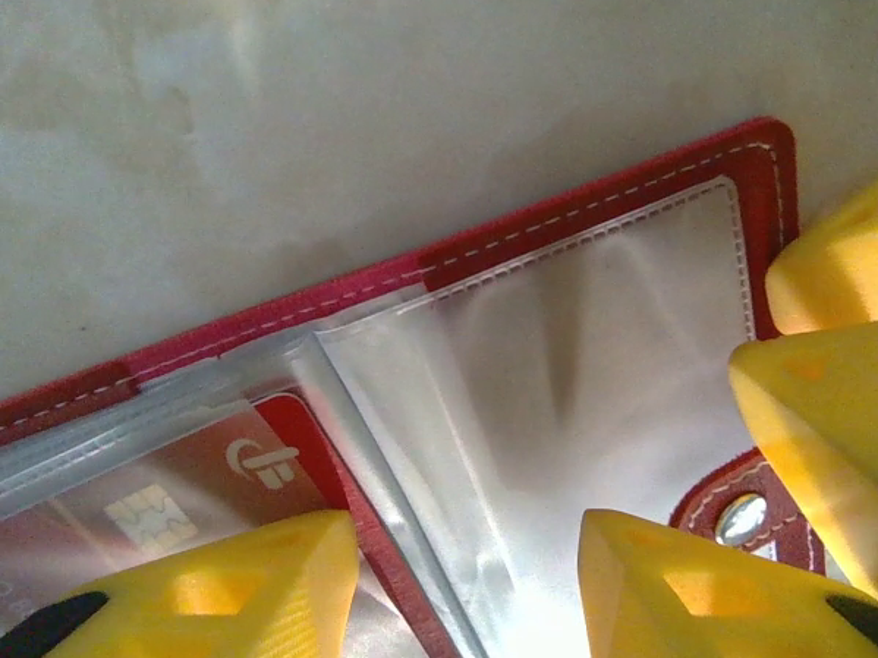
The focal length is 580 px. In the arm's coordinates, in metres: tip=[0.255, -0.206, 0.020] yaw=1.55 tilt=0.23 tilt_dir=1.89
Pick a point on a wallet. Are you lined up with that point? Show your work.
Wallet: at (516, 375)
Spot straight below the gripper: (455, 506)
Error right in the image ≈ 0.009 m
Error up in the image ≈ 0.024 m
Image right, in the arm's axes = (cos(yaw), sin(yaw)) = (cos(1.55), sin(1.55)) = (0.021, 1.000)
Image up, in the arm's axes = (-sin(yaw), cos(yaw)) = (-1.000, 0.021)
Move = error right · image right + error up · image up = 0.009 · (0.021, 1.000) + 0.024 · (-1.000, 0.021) = (-0.024, 0.010) m
Goal = tip + move = (0.255, -0.206) + (-0.024, 0.010) = (0.231, -0.196) m
Length of the move = √((-0.024)² + 0.010²) = 0.026 m
Lined up (within 0.02 m)? 0.026 ≥ 0.02, so no
